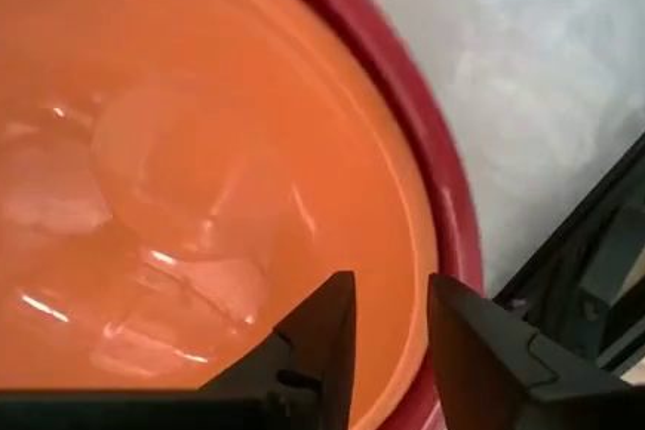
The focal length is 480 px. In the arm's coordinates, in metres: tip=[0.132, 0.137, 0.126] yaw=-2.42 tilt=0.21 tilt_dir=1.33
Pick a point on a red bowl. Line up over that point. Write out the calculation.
Red bowl: at (457, 209)
Spot straight below the gripper: (406, 146)
Gap right in the image ≈ 0.017 m
Gap up in the image ≈ 0.004 m
Image right, in the arm's axes = (cos(yaw), sin(yaw)) = (cos(-2.42), sin(-2.42)) = (-0.751, -0.661)
Image up, in the arm's axes = (-sin(yaw), cos(yaw)) = (0.661, -0.751)
Move = gap right × image right + gap up × image up = 0.017 × (-0.751, -0.661) + 0.004 × (0.661, -0.751) = (-0.010, -0.014) m
Goal = tip + move = (0.132, 0.137) + (-0.010, -0.014) = (0.122, 0.123) m
Length of the move = √((-0.010)² + (-0.014)²) = 0.017 m
Lined up to begin with (within 0.02 m)? 0.017 < 0.02, so yes
